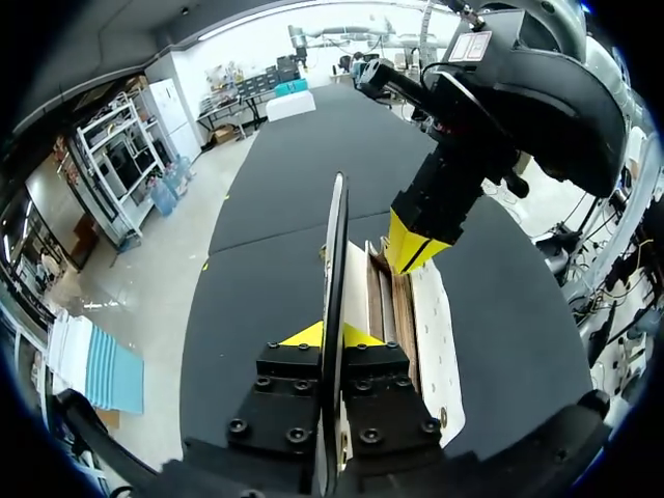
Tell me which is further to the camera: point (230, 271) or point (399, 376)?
point (230, 271)

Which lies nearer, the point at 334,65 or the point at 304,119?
the point at 304,119

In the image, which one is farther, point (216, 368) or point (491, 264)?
point (491, 264)

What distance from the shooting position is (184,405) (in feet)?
0.77

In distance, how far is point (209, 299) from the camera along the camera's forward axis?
37.8 centimetres

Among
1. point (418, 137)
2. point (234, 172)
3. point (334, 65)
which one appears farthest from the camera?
point (334, 65)

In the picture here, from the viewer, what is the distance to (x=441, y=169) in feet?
0.35

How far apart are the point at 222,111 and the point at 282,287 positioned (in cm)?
572.7

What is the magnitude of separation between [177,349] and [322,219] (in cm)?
142.3

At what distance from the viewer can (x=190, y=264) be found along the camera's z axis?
164.8 centimetres

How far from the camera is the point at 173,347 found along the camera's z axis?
111.8 centimetres

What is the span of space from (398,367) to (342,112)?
1.25m

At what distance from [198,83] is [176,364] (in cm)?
587.6

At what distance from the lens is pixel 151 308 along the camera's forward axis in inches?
54.05

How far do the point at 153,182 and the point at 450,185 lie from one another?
11.851 feet

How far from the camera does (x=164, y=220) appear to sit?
235.5 cm

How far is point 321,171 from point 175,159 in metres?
3.98

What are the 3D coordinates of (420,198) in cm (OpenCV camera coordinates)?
(5.2, -2.8, 12.0)

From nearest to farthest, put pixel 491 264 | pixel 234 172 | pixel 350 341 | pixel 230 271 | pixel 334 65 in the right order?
1. pixel 350 341
2. pixel 491 264
3. pixel 230 271
4. pixel 234 172
5. pixel 334 65

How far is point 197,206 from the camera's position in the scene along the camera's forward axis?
2.31 metres

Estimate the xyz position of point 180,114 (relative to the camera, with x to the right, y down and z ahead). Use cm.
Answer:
(-339.7, -296.3, 336.3)

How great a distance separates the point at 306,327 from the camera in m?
0.32

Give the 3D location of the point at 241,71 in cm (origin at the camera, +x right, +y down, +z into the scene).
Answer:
(-220.3, -428.1, 372.0)
